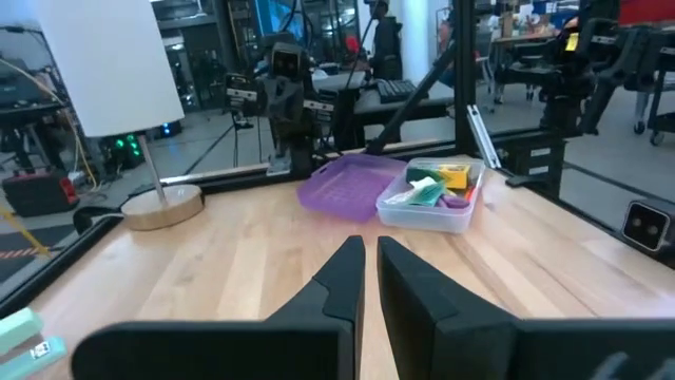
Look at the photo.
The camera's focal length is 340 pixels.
**Question:** If you measured straight from the point at (307, 270) to the point at (109, 102) with a ruler, what would you get? Report lengths in cm.
**Answer:** 39.8 cm

**Question:** Is it the case that the point at (23, 134) lies farther from the camera than the point at (424, 20)? True or false?
**Answer:** false

**Question:** What's the camera depth reading for the point at (367, 159)? Report lengths in cm.
**Answer:** 69.8 cm

**Question:** Check which of the point at (307, 270) and the point at (314, 221) is farther from the camera.
**Answer:** the point at (314, 221)

**Question:** Give the depth of the point at (109, 102) relative to the camera. Report lengths in cm.
**Answer:** 51.2 cm

**Question:** Any idea how far the point at (424, 20) is from the point at (23, 134)? Report lengths in cm.
**Answer:** 492.0 cm

**Question:** depth of the point at (71, 346)
Report lengths in cm.
**Answer:** 34.5 cm

